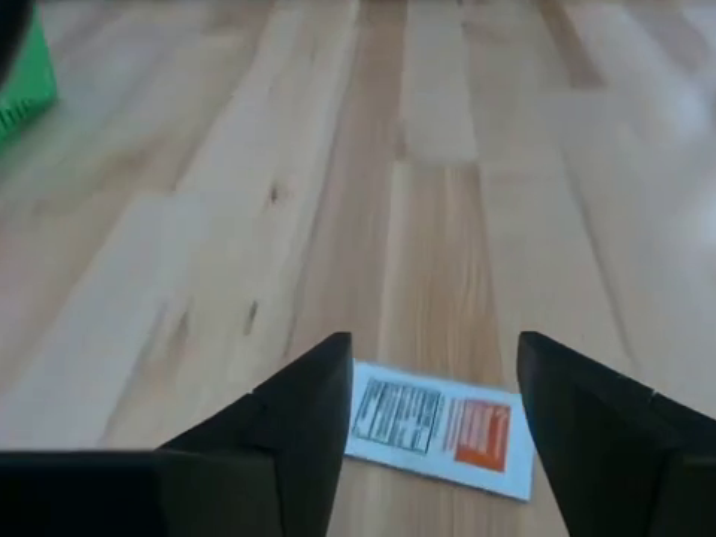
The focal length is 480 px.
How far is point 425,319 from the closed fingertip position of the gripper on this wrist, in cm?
7.3

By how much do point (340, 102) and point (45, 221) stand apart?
0.569ft

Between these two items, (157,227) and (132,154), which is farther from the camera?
(132,154)

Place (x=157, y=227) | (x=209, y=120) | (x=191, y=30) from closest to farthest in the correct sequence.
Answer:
(x=157, y=227) < (x=209, y=120) < (x=191, y=30)

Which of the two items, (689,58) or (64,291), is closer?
(64,291)

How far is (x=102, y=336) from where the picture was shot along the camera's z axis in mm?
191

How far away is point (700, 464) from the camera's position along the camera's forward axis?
50 millimetres

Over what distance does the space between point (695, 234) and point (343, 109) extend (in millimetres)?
202

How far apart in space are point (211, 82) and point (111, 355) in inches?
8.79

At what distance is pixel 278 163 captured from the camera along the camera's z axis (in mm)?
263

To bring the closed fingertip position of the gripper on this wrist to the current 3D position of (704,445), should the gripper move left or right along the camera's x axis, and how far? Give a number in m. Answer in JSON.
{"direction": "right", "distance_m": 0.025}

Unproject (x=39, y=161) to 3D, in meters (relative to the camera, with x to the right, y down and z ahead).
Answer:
(-0.180, -0.060, 0.286)

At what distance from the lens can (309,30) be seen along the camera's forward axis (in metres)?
0.393

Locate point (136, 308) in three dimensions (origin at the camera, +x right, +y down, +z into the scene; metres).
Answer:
(-0.088, 0.016, 0.200)

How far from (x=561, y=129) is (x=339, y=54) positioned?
176 millimetres

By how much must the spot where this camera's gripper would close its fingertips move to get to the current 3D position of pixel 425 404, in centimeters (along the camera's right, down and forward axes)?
(0.4, 2.4, 4.8)

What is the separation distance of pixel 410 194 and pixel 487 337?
9.0cm

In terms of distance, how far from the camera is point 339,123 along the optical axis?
0.287m

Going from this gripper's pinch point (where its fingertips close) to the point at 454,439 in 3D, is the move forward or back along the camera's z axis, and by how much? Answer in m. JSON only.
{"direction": "forward", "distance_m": 0.039}

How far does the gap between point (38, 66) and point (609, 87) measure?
35.8cm

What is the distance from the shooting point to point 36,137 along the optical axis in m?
0.306

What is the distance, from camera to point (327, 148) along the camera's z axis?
0.886ft

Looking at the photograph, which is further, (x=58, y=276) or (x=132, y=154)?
(x=132, y=154)

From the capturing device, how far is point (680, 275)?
18.4cm

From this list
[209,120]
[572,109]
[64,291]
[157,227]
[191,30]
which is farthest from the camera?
[191,30]

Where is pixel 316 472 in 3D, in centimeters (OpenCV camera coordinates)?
(-0.6, 3.2, 7.6)

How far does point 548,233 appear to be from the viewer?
8.17 inches
